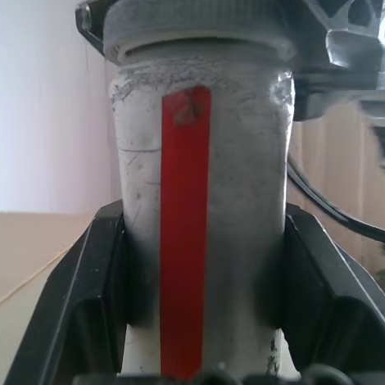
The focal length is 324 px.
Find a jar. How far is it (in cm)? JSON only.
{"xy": [197, 238], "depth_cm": 6.5}
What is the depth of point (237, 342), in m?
0.072
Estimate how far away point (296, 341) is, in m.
0.068
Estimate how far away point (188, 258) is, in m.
0.066
